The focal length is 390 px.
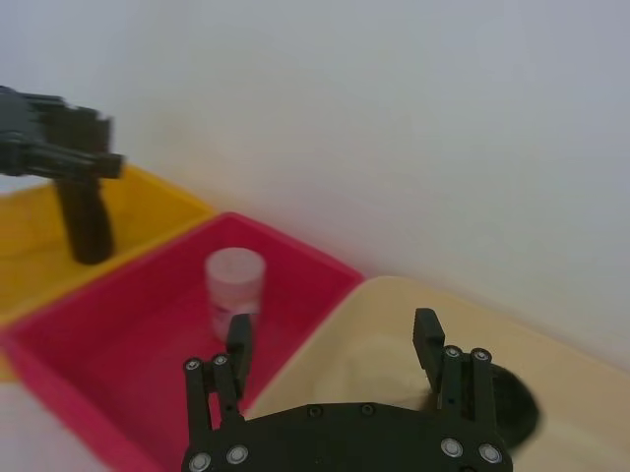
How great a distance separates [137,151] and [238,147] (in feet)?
0.553

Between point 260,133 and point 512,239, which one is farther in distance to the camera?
point 260,133

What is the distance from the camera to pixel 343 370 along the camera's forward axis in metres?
0.357

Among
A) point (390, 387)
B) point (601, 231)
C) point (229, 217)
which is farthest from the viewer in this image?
point (229, 217)

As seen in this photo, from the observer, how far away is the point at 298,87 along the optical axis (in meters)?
0.357

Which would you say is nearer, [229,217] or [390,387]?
[390,387]

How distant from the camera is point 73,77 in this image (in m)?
0.495

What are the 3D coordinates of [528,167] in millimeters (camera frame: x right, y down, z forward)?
(163, -53, 296)

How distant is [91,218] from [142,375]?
0.553ft

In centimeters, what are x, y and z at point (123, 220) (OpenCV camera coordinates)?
(-24.2, -1.9, 48.2)

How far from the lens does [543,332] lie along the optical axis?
0.347 m

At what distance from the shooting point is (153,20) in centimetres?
40.0

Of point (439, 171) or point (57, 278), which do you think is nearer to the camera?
point (439, 171)

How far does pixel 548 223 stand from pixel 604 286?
6.7cm

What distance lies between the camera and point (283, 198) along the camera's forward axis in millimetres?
425

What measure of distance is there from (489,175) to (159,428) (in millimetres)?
330

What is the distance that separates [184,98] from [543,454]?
1.594ft

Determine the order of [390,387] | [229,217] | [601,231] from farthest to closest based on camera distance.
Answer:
[229,217]
[390,387]
[601,231]

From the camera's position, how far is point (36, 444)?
0.274 metres

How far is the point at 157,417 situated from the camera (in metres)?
0.305

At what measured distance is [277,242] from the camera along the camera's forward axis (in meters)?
0.399

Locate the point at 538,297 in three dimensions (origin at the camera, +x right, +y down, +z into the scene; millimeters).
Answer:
(194, 54, 335)

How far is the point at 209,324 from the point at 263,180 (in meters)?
0.163
